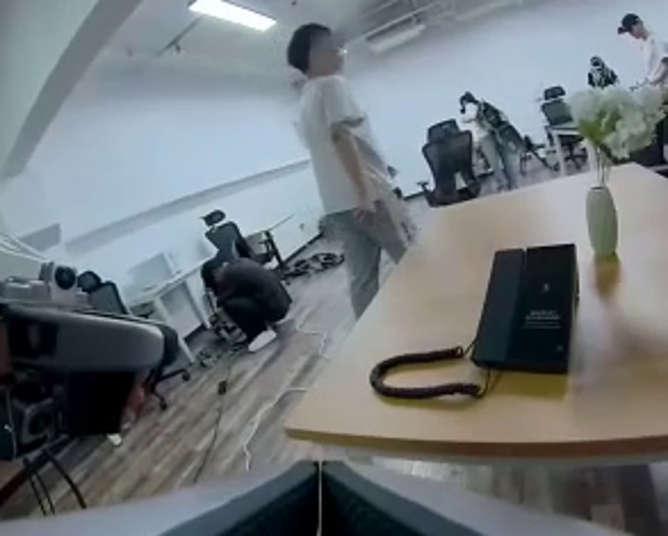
Question: Range to the spot at pixel x=55, y=288? In centimeters, please. Tell me briefly.
Answer: Looks like 20.9cm.

Question: Tell me how far into the scene the spot at pixel x=461, y=172 sits, measured from the camera. In centimeters, please. Answer in a sentence.
Answer: I'd estimate 324.3cm.

Question: Is the spot at pixel x=438, y=455 less than 10cm away from where the picture was taken? Write 1 for yes and 0 for no.
Answer: 0

Question: Can you tell how far the spot at pixel x=44, y=192 is from the camera? In centimeters, please. Tell me briefly.
Answer: 226.6cm or so.

Question: What's the camera depth reading for the spot at pixel x=534, y=320? In centimeters, please. Answer in a sentence.
Answer: The camera is 39.7cm from the spot at pixel x=534, y=320.

